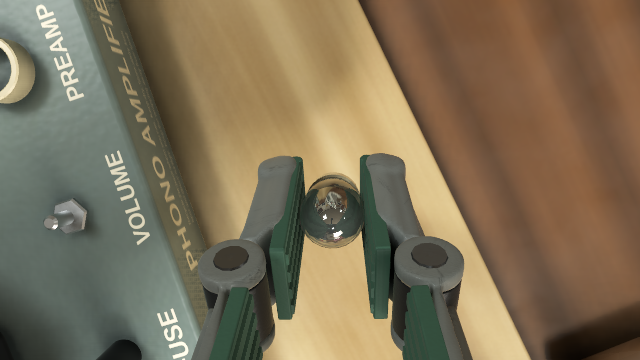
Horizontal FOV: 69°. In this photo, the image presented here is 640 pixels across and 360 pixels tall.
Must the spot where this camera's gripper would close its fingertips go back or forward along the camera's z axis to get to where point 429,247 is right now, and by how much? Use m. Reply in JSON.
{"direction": "back", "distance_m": 0.034}

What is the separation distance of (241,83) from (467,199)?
0.434ft

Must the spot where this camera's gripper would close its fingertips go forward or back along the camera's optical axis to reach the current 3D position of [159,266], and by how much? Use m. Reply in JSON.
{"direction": "forward", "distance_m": 0.062}

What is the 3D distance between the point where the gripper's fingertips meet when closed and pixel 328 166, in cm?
10.0

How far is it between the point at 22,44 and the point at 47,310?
0.372ft

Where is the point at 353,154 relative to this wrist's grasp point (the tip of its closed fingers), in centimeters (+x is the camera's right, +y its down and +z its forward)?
(1.3, -2.3, 9.8)

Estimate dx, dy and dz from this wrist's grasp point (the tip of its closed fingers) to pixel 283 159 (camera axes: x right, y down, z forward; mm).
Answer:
(-14, -17, 2)

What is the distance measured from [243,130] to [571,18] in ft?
0.575

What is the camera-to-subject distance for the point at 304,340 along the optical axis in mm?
246

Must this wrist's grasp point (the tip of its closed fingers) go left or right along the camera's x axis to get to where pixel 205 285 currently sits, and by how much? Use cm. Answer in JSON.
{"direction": "left", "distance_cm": 2.8}

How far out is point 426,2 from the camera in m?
0.236

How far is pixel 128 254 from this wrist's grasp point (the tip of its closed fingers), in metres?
0.107

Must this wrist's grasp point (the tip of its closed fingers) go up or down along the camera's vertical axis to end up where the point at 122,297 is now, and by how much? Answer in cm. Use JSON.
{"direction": "down", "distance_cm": 4.0}

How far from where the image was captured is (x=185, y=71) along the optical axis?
0.233 m

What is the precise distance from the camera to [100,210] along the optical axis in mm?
196

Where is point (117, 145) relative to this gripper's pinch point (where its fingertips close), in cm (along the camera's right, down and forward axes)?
(-8.8, -2.5, 5.7)

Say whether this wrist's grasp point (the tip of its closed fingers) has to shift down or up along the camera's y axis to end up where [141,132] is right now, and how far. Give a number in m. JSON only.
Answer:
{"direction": "up", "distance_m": 0.032}

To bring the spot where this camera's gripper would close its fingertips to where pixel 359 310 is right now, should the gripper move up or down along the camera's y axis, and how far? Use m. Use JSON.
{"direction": "down", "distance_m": 0.058}

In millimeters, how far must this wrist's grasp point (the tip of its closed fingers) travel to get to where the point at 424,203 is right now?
111

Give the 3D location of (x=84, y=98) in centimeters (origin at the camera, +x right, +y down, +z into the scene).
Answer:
(-9.7, -3.4, 19.1)
